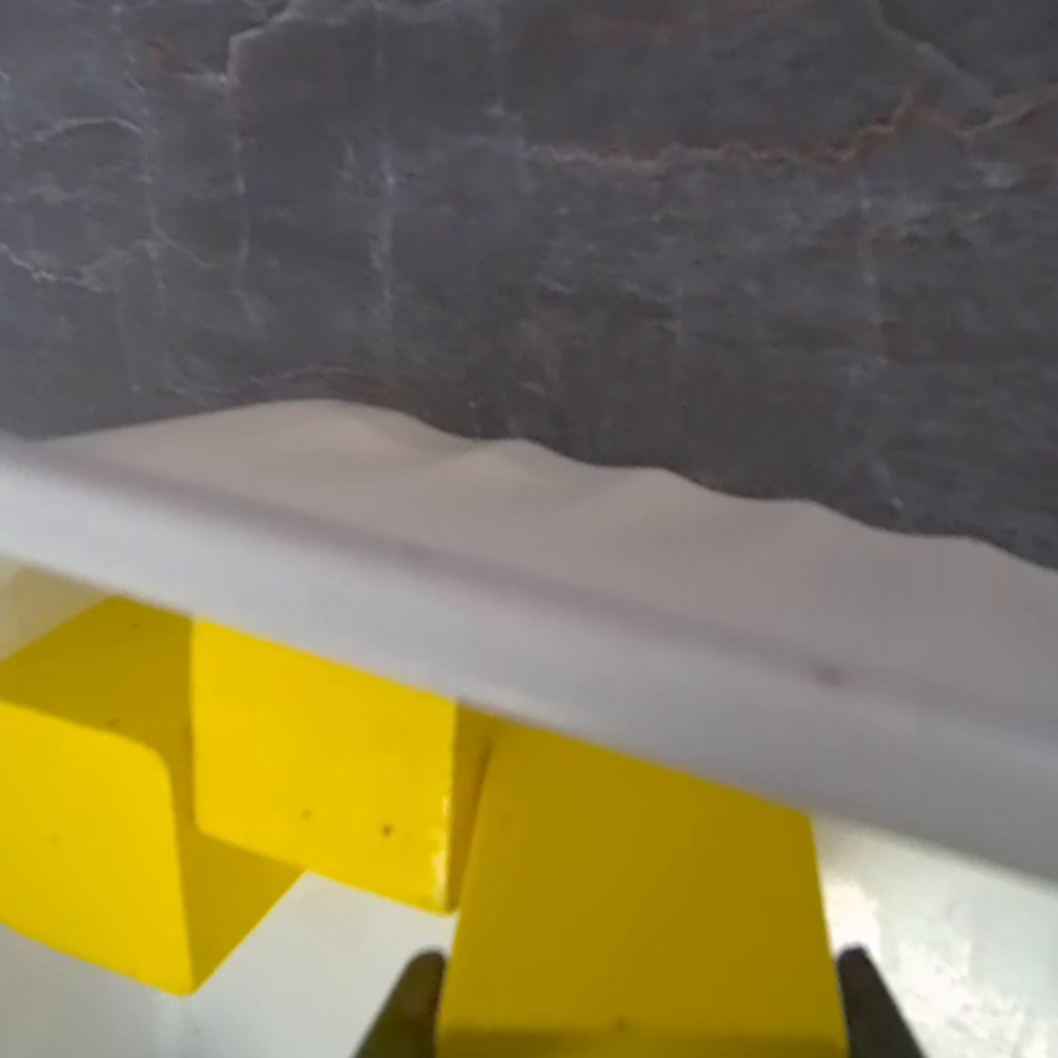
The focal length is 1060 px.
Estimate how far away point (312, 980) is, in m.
0.150
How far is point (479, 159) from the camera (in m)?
0.120
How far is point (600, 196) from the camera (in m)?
0.116
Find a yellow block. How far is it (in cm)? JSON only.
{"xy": [639, 1014], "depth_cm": 7.6}
